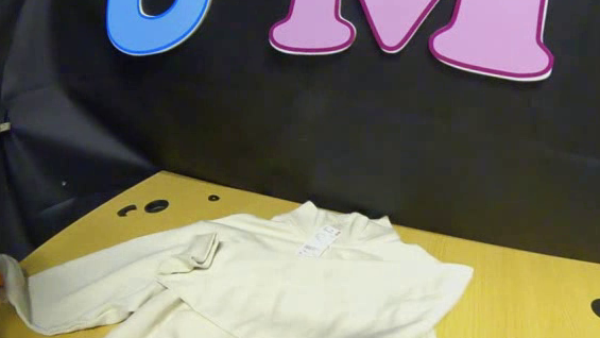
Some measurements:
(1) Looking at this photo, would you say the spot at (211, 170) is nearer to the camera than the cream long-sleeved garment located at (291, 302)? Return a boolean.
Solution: False
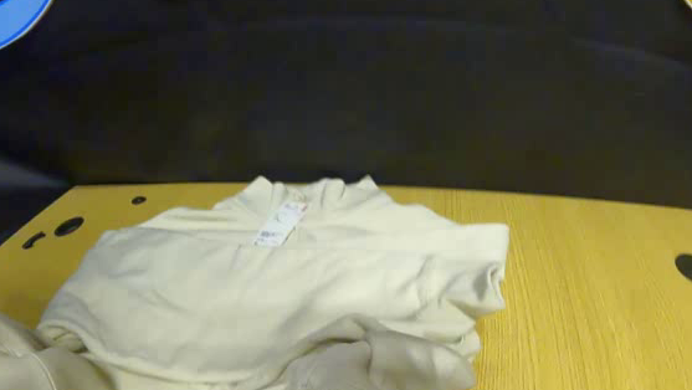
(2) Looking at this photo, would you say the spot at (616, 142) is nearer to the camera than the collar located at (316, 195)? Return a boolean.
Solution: True
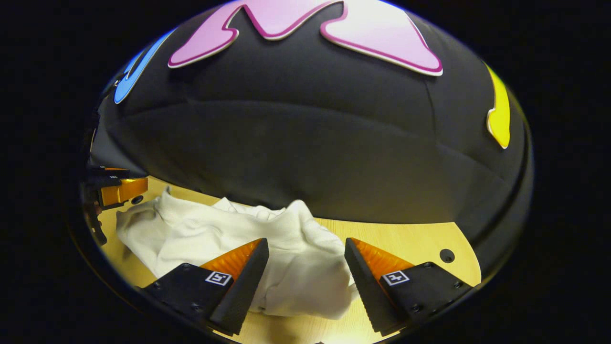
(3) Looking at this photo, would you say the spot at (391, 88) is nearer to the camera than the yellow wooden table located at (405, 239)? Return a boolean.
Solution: True
